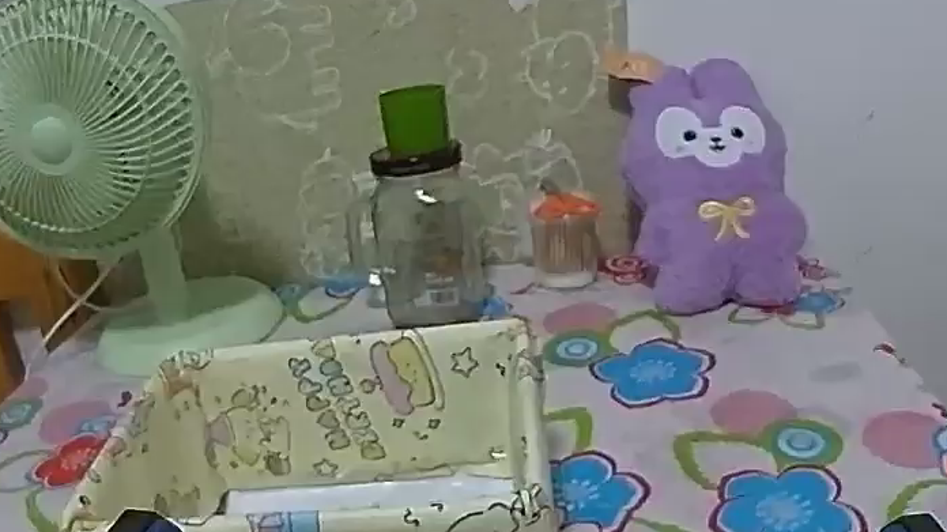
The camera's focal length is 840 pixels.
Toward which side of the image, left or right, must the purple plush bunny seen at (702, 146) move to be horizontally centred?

left

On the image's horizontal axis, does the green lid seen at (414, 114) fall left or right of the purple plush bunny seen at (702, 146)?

left

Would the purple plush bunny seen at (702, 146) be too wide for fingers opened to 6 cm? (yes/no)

Yes.

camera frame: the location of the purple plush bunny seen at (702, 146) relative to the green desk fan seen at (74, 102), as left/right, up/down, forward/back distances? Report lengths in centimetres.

45.2 to the right, 1.6 down, 13.8 forward

